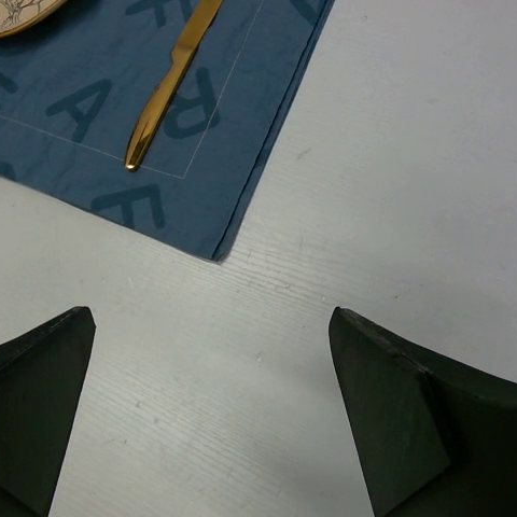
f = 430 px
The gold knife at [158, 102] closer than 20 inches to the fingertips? yes
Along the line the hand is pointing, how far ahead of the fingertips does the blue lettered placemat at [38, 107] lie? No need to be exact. approx. 25 centimetres
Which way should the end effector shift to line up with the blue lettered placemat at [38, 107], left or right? left
